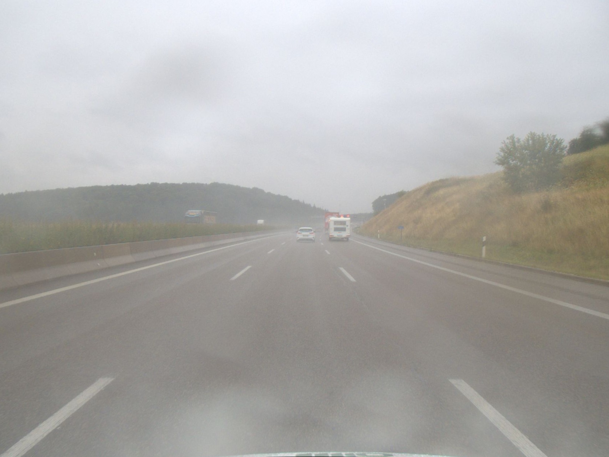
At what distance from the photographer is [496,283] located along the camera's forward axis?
16.8 m

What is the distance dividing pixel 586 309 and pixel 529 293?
2.75m

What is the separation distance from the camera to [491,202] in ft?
174

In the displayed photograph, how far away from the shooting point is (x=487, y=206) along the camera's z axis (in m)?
52.3

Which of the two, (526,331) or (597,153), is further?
(597,153)

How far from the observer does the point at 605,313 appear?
36.4 ft

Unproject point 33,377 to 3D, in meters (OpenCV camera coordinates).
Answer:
(-2.76, 1.45, 6.31)

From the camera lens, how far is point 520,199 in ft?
147

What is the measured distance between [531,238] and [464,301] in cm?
2195

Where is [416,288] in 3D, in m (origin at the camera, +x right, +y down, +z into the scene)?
(2.85, 1.46, 15.67)

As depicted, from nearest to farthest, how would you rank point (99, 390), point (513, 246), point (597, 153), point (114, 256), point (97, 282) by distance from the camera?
point (99, 390)
point (97, 282)
point (114, 256)
point (513, 246)
point (597, 153)

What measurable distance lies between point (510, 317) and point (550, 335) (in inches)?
71.5

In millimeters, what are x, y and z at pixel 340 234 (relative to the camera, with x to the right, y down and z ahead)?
(3823, 602, 65915)

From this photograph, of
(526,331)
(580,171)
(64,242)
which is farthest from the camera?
(580,171)

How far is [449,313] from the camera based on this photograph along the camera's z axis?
11.1 metres

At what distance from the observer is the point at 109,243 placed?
81.6 ft

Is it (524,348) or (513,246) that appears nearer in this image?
(524,348)

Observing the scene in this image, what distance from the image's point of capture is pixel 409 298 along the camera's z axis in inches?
519

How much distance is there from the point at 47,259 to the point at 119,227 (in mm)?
8773

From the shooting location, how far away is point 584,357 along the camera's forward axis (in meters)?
7.23

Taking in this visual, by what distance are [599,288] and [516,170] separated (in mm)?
40401

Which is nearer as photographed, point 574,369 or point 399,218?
point 574,369

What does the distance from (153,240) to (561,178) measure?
37854mm
